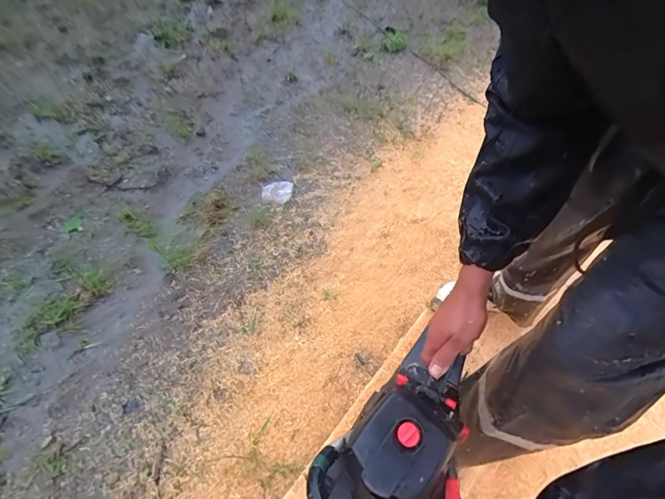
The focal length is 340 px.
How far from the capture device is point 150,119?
2.167 metres

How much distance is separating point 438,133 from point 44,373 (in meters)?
2.075

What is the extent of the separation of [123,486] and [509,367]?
3.207 ft

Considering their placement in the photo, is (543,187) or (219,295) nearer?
(543,187)

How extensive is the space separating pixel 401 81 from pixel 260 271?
1926 millimetres

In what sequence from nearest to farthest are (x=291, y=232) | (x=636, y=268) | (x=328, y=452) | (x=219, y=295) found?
(x=636, y=268) → (x=328, y=452) → (x=219, y=295) → (x=291, y=232)

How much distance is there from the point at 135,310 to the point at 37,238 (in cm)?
59.7

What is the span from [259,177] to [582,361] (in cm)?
149.5

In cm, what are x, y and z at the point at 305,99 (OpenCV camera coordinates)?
(-18.0, -99.5, 226.3)

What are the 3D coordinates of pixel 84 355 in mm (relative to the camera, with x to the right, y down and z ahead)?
(-809, 346, 1109)

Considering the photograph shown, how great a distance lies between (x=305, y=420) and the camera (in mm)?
937

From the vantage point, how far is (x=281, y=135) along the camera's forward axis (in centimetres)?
191.9

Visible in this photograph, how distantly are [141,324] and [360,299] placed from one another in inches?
29.81

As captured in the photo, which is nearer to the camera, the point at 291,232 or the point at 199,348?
the point at 199,348

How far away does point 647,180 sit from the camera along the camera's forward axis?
42.3cm

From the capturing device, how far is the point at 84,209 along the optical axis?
1491 millimetres

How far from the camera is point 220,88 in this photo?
2.412 metres

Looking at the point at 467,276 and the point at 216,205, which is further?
the point at 216,205

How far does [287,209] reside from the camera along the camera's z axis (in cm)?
152.4

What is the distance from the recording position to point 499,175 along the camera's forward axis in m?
0.421

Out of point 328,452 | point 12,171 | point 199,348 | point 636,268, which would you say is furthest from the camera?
point 12,171

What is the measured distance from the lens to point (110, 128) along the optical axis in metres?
2.061

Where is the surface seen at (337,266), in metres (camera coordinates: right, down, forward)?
(0.018, 0.066, 1.319)
